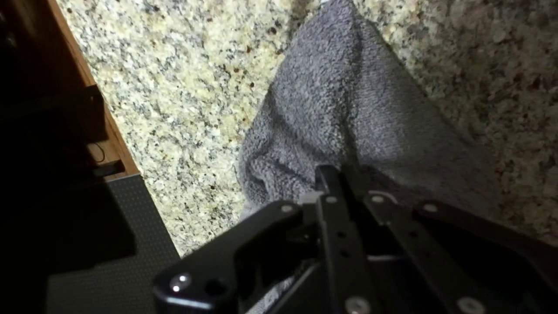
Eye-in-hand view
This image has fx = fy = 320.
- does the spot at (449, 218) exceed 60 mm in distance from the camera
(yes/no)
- Yes.
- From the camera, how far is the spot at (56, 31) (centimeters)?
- About 125.0 cm.
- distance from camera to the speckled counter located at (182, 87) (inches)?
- About 12.6 in.
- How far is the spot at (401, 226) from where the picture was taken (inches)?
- About 4.1 in.
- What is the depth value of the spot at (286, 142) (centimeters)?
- About 17.7 cm.
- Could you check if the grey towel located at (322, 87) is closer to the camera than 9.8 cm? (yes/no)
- No.
